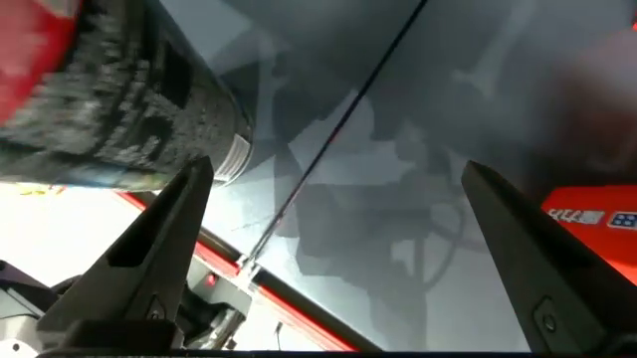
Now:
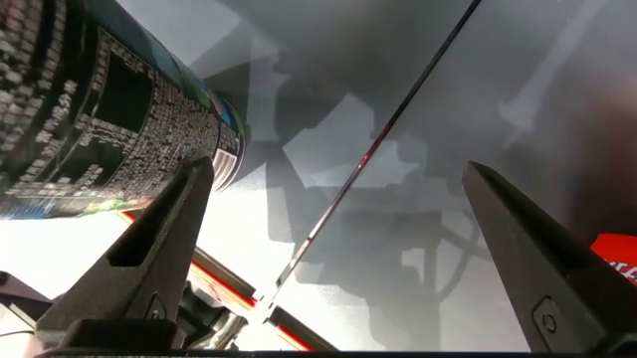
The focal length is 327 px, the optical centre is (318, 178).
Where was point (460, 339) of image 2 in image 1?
[445, 325]
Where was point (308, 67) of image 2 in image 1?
[312, 69]
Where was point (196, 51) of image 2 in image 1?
[209, 49]
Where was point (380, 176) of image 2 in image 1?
[376, 172]
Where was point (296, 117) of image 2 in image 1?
[300, 115]
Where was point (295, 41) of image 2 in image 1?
[301, 44]
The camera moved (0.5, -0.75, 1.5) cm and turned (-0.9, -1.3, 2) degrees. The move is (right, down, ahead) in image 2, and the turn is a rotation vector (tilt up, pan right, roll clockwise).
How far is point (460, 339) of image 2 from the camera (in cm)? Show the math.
Match in image 1: (445, 325)
Lens distortion: small
Corrected for the turn = (445, 325) rotated by (0.9, 1.3, -2) degrees = (458, 316)
Shift in y = 316 − 339 = -23 px
Pixels from centre = 316 − 178 = 138 px
Depth = (focal length × move down − pixels from centre × move ahead) / shift = (327 × (-0.75) − 138 × 1.5) / (-23) = (-245.25 − 207) / (-23) = -452.25 / (-23) = 19.7 cm
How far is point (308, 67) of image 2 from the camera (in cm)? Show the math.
Match in image 1: (312, 69)
Lens distortion: small
Corrected for the turn = (312, 69) rotated by (0.9, 1.3, -2) degrees = (315, 63)
Shift in x = 315 − 308 = 7 px, too small to triangulate
Depth ≈ 20.6 cm
